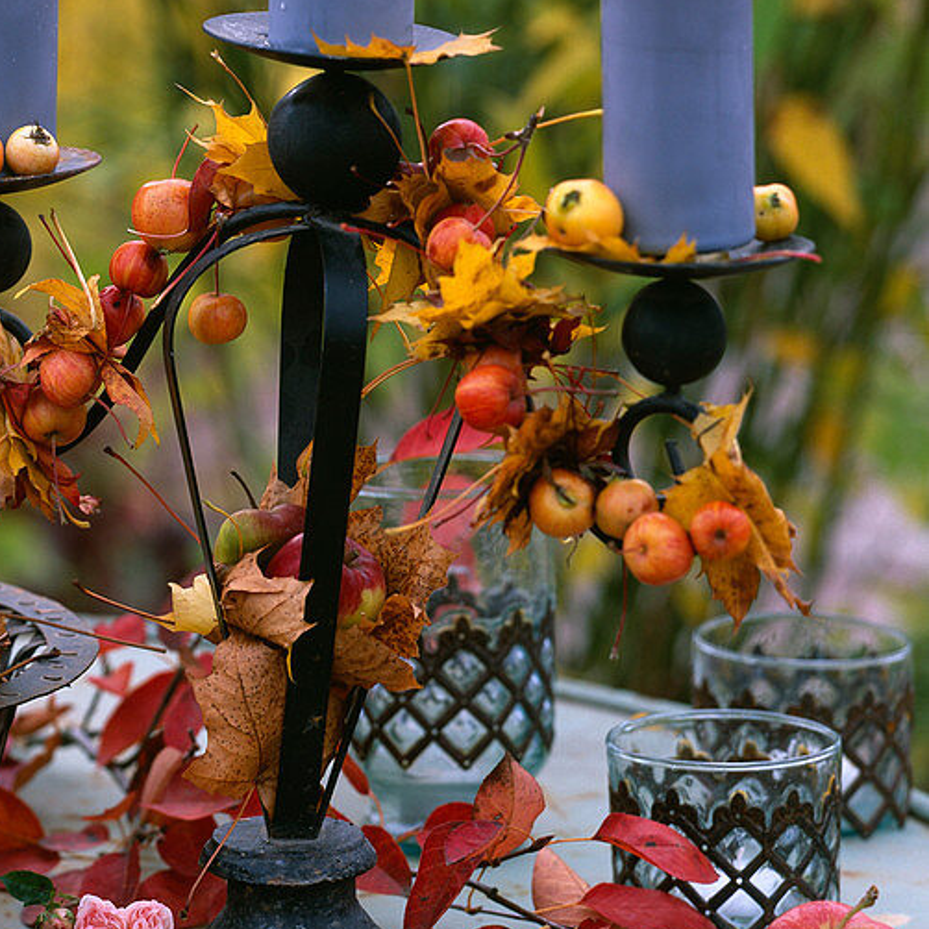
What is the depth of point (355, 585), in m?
2.476
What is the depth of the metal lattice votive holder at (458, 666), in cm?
281.4
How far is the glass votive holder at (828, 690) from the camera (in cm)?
277.0
